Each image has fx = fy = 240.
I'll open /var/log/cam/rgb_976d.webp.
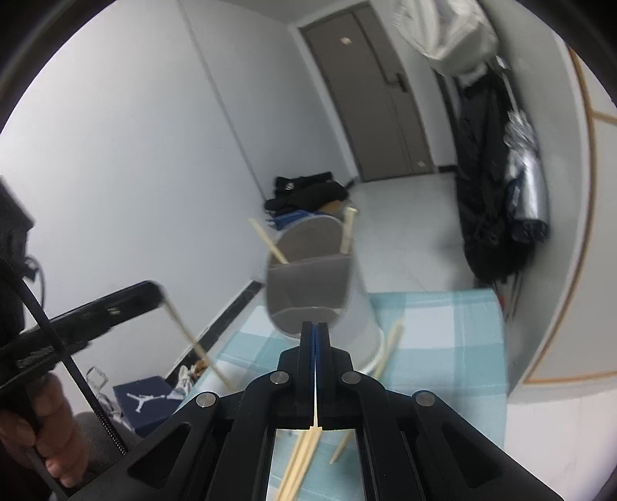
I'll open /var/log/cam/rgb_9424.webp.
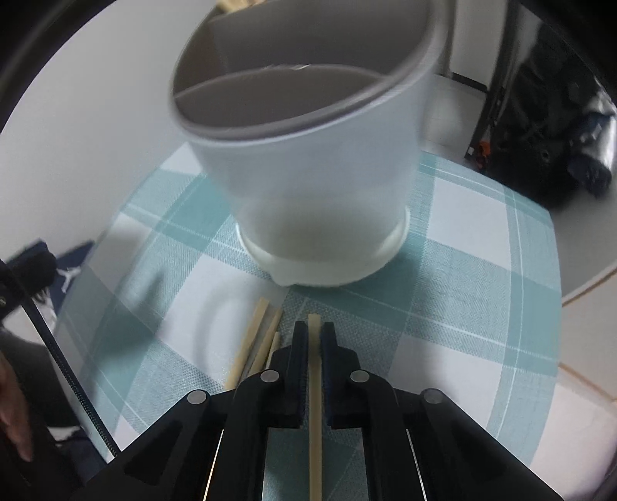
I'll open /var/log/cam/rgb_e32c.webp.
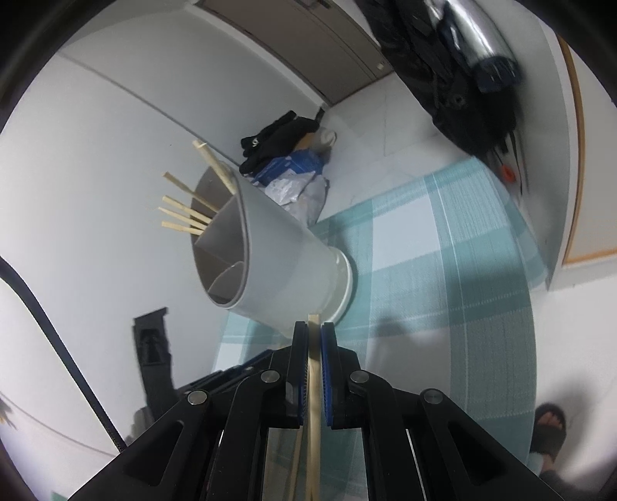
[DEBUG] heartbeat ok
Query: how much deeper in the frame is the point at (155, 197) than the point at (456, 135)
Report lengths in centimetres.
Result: 62.0
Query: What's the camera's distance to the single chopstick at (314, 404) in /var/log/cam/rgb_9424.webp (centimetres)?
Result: 11.3
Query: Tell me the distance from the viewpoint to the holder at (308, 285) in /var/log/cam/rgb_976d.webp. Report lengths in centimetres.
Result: 27.5
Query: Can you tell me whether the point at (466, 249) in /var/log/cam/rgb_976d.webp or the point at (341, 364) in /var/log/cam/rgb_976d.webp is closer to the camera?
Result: point at (341, 364) in /var/log/cam/rgb_976d.webp
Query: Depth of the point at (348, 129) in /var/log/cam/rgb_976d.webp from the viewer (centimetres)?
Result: 227.1
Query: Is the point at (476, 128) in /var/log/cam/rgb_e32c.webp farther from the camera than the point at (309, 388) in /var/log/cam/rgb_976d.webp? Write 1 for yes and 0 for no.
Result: 1
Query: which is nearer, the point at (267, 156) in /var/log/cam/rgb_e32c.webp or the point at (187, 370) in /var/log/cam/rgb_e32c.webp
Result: point at (187, 370) in /var/log/cam/rgb_e32c.webp
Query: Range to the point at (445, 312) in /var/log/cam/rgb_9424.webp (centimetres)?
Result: 13.3
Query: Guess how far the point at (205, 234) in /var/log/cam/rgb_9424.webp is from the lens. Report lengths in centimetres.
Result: 17.9
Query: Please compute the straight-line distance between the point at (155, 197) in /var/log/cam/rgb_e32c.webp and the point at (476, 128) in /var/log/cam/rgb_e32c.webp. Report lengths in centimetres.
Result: 125.3
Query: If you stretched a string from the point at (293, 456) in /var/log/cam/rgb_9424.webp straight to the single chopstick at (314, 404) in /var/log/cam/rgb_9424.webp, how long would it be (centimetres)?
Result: 3.6
